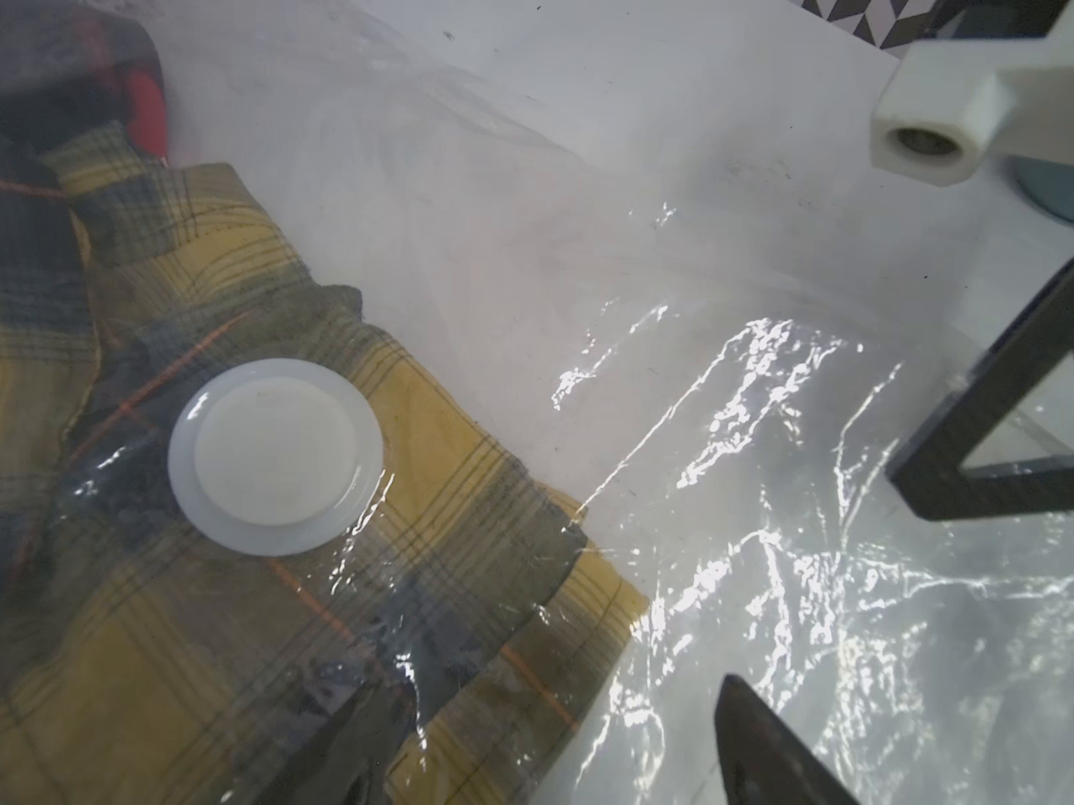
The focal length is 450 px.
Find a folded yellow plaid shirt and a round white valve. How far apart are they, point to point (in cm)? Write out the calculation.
Folded yellow plaid shirt: at (21, 433), depth ≈ 12.9 cm
Round white valve: at (276, 455), depth ≈ 14.0 cm
Difference across the image ≈ 6.9 cm
Depth difference = 14.0 − 12.9 = 1.1 cm
Total distance = √(difference across the image² + depth difference²) = √(6.9² + 1.1²) = 7.0 cm
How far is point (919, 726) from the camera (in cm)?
14.4
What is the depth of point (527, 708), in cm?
13.6
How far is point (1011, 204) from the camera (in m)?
0.252
